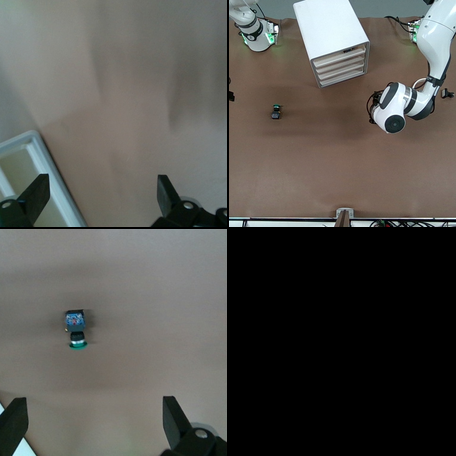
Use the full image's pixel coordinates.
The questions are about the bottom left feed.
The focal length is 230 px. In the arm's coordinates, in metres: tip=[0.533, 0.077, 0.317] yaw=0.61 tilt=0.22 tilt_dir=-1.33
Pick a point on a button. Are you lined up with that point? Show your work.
Button: at (76, 329)
Going straight down, the gripper lands at: (115, 297)
Offset right in the image ≈ -0.077 m
Offset up in the image ≈ -0.058 m
Image right, in the arm's axes = (cos(yaw), sin(yaw)) = (cos(0.61), sin(0.61)) = (0.820, 0.573)
Image up, in the arm's axes = (-sin(yaw), cos(yaw)) = (-0.573, 0.820)
Move = offset right × image right + offset up × image up = -0.077 × (0.820, 0.573) + (-0.058) × (-0.573, 0.820) = (-0.030, -0.092) m
Target = tip + move = (0.533, 0.077) + (-0.030, -0.092) = (0.503, -0.015) m
Distance to move = √((-0.030)² + (-0.092)²) = 0.097 m
Lined up (within 0.02 m)? 0.097 ≥ 0.02, so no
